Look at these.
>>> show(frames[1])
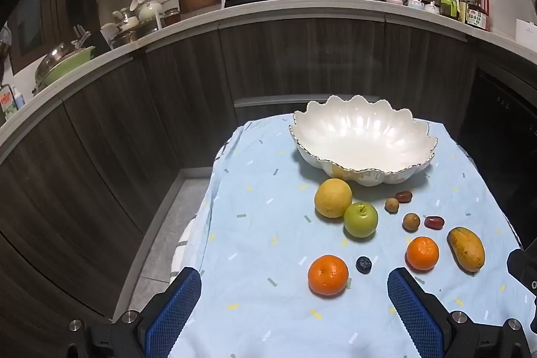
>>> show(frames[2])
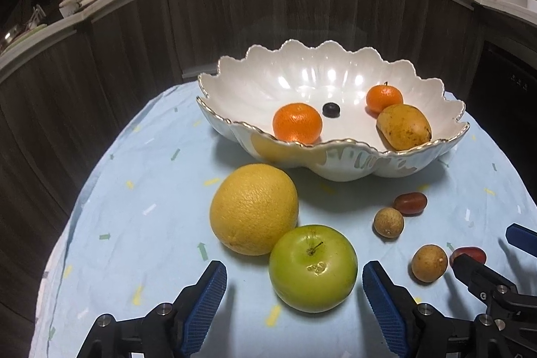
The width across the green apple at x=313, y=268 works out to 5 centimetres.
